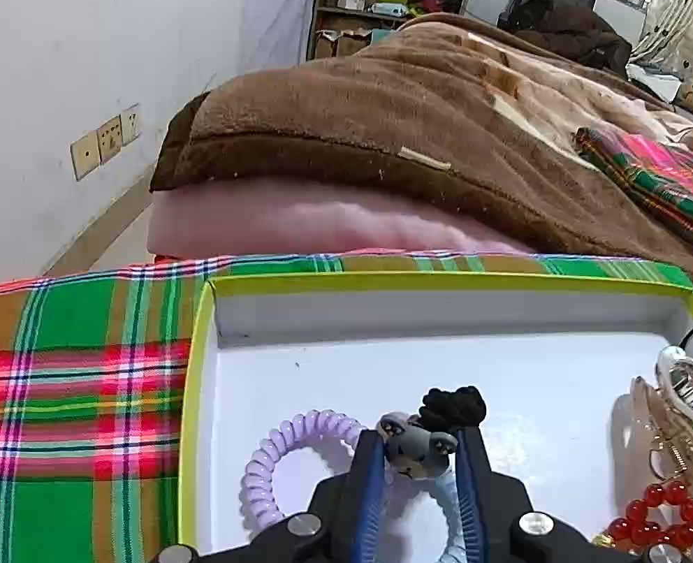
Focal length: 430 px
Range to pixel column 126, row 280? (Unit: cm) 21.0 cm
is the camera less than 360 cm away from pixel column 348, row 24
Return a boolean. true
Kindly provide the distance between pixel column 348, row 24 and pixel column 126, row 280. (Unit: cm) 212.6 cm
